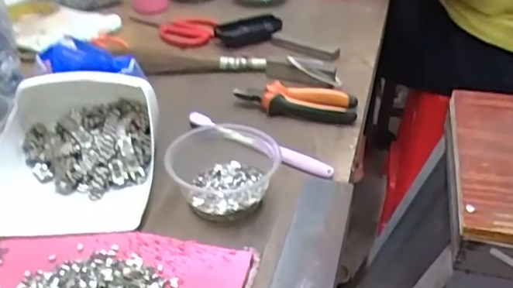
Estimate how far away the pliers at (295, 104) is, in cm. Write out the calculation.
Edge pixels: (233, 93), (356, 108)
Real size across the line of sight ≈ 15.8 cm
Size in the image = √((356 − 233)² + (108 − 93)²) = 124 px
Focal length ≈ 520 px
Distance from the camera = focal length × real size / size in the image = 520 × 15.8 / 124 = 66.3 cm
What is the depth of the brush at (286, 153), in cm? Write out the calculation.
Edge pixels: (188, 116), (333, 174)
Real size across the line of sight ≈ 17.3 cm
Size in the image = √((333 − 188)² + (174 − 116)²) = 156 px
Distance from the camera = focal length × real size / size in the image = 520 × 17.3 / 156 = 57.7 cm
